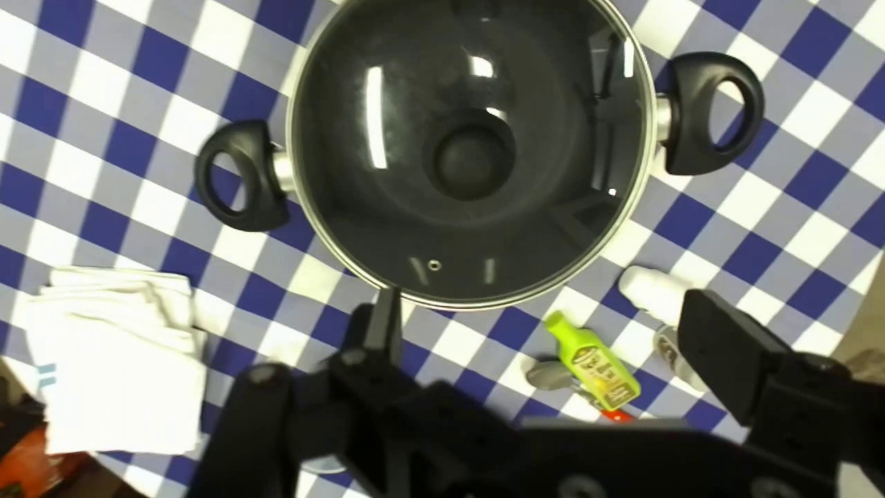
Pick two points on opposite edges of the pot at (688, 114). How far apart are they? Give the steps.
True size: about 37.1 cm
Opposite edges: (198, 154), (738, 154)
Size in the image = 738 - 198 = 540 px
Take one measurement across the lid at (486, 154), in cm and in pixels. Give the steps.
True size: about 25.1 cm
Opposite edges: (292, 154), (648, 154)
Size in the image = 648 - 292 = 356 px
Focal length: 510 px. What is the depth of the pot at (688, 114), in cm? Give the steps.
Distance = focal length * true size / size in the image = 510 * 37.1 / 540 = 35.0 cm
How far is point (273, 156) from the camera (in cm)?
37.5
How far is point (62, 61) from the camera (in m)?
0.44
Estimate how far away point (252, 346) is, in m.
0.55
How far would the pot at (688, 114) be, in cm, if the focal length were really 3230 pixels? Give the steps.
Distance = focal length * true size / size in the image = 3230 * 37.1 / 540 = 221.9 cm
